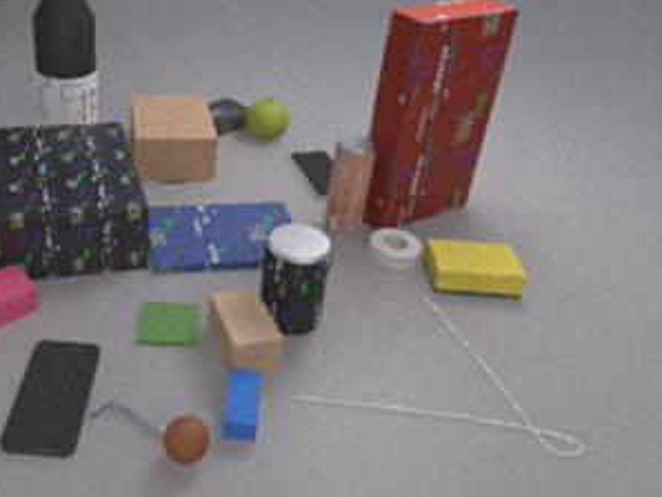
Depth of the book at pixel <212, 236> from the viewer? approx. 97.7 centimeters
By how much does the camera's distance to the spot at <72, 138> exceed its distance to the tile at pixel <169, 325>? approx. 15.0 centimeters
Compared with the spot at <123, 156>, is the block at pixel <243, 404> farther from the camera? no
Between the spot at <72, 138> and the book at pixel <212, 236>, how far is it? approx. 24.2 centimeters
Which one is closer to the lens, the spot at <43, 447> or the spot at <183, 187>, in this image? the spot at <43, 447>
